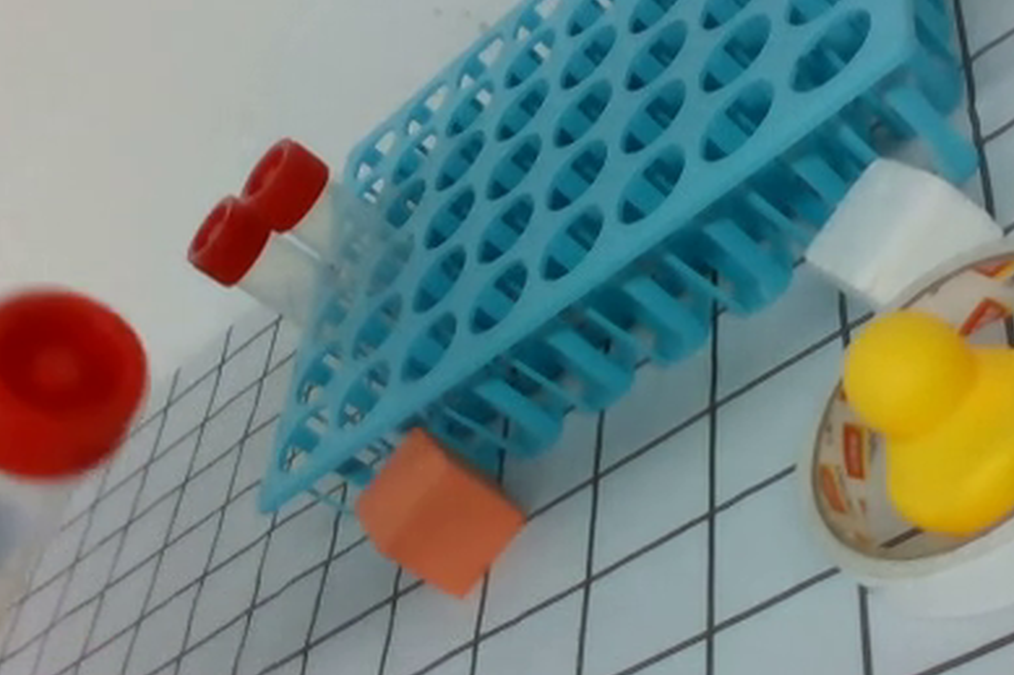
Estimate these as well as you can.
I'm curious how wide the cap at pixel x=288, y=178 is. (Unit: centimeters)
It measures about 2.8 cm.
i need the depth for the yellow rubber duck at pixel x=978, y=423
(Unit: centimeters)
Its depth is about 33.4 cm.
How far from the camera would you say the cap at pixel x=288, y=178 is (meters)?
0.521 m from the camera.
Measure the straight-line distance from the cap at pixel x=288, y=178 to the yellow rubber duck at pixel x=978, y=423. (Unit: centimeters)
They're about 27.2 cm apart.
